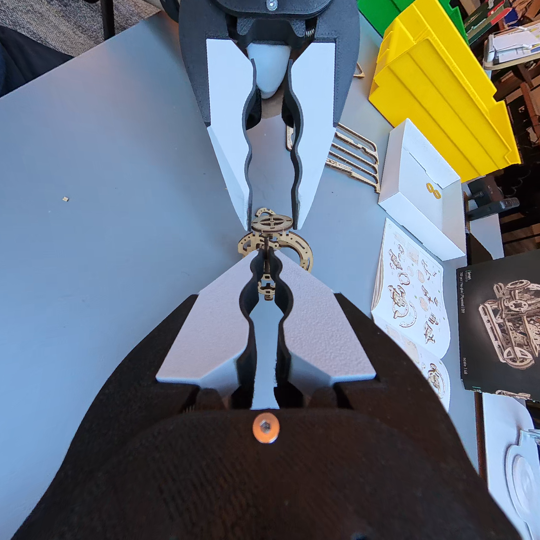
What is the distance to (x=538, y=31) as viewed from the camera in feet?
2.416

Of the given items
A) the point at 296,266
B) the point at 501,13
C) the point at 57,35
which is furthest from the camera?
the point at 57,35

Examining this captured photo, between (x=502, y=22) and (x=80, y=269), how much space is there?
467.6 cm

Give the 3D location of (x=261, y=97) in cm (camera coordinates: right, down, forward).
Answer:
(-0.6, -12.6, 16.5)

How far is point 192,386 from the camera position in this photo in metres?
0.063

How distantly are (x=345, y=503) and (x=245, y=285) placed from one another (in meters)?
0.073

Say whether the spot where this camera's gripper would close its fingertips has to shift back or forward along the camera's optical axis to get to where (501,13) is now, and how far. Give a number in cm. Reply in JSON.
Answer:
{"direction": "forward", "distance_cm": 52.0}

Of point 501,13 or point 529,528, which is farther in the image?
point 501,13

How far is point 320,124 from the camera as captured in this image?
133 mm

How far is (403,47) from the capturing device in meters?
0.436

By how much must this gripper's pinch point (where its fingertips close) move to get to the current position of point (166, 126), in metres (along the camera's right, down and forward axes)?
(-0.088, -0.112, 0.045)

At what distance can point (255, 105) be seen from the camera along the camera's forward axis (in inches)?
5.94

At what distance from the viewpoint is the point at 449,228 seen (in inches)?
15.94

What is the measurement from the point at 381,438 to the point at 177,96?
27.9 centimetres

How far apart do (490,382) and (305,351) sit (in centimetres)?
37.1

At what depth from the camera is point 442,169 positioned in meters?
0.431

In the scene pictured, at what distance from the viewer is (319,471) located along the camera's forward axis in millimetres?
44

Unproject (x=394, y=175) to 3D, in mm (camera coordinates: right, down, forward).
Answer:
(181, -138, 330)

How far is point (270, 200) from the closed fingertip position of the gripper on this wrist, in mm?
100

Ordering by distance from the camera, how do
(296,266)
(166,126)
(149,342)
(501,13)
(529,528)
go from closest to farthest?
(149,342) → (296,266) → (166,126) → (529,528) → (501,13)

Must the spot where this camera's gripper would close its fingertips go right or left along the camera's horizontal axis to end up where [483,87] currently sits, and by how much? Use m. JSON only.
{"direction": "right", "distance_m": 0.452}

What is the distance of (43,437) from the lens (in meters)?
0.117

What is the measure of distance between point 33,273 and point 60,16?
144.0cm

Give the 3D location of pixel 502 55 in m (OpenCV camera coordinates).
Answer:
(0.736, -0.680, 0.717)

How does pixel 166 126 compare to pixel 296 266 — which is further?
pixel 166 126

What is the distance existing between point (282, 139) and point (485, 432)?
0.471 m

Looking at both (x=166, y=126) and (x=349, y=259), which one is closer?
(x=166, y=126)
